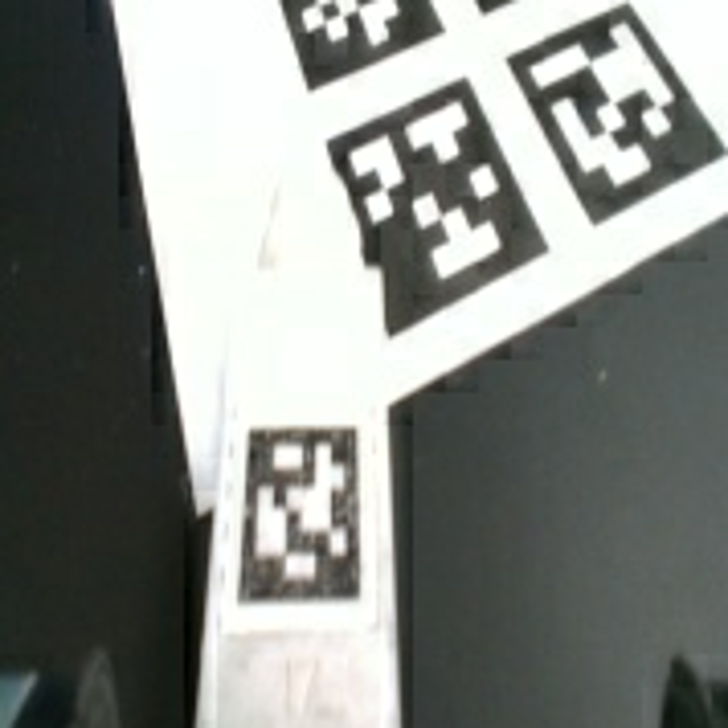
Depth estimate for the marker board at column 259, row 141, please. ~0.193 m
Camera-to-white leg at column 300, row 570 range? ~0.103 m
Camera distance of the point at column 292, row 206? ~0.180 m
